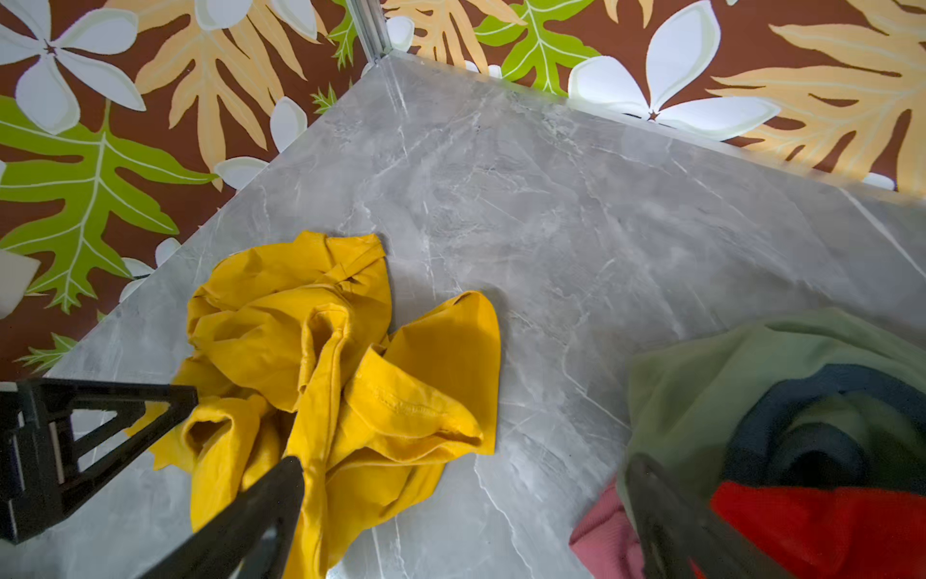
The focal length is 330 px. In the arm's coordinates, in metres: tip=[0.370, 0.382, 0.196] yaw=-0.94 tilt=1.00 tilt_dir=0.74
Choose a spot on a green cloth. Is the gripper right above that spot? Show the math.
Green cloth: pixel (699, 382)
Spot straight below the gripper: (497, 483)
Error right in the image ≈ 0.126 m
Error up in the image ≈ 0.045 m
Image right, in the arm's axes = (cos(yaw), sin(yaw)) = (cos(-0.94), sin(-0.94)) = (0.590, -0.808)
Image up, in the arm's axes = (-sin(yaw), cos(yaw)) = (0.808, 0.590)
Move = error right × image right + error up × image up = 0.126 × (0.590, -0.808) + 0.045 × (0.808, 0.590) = (0.111, -0.075) m
New position = tip + move = (0.370, 0.382) + (0.111, -0.075) = (0.481, 0.307) m
Length of the move = √(0.111² + (-0.075)²) = 0.134 m
Lined up (within 0.02 m)? 0.134 ≥ 0.02, so no
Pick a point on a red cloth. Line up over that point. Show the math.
Red cloth: pixel (847, 533)
Spot straight below the gripper: (497, 483)
Error right in the image ≈ 0.148 m
Error up in the image ≈ -0.020 m
Image right, in the arm's axes = (cos(yaw), sin(yaw)) = (cos(-0.94), sin(-0.94)) = (0.590, -0.808)
Image up, in the arm's axes = (-sin(yaw), cos(yaw)) = (0.808, 0.590)
Move = error right × image right + error up × image up = 0.148 × (0.590, -0.808) + (-0.020) × (0.808, 0.590) = (0.071, -0.131) m
New position = tip + move = (0.370, 0.382) + (0.071, -0.131) = (0.441, 0.251) m
Length of the move = √(0.071² + (-0.131)²) = 0.149 m
Lined up already (within 0.02 m)? 0.149 ≥ 0.02, so no
